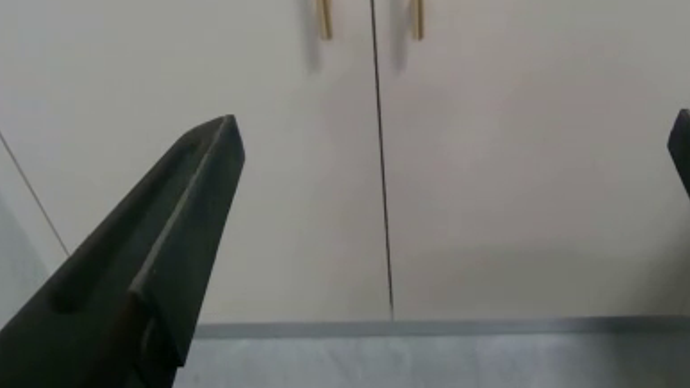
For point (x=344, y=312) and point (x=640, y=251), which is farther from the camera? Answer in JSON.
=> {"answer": "point (x=344, y=312)"}
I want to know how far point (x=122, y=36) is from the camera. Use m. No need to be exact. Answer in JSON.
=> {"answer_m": 0.56}
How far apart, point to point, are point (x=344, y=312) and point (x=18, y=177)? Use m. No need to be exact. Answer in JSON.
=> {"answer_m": 0.43}
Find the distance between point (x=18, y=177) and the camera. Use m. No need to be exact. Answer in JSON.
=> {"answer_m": 0.69}
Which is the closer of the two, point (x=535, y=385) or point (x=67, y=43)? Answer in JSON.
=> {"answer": "point (x=67, y=43)"}
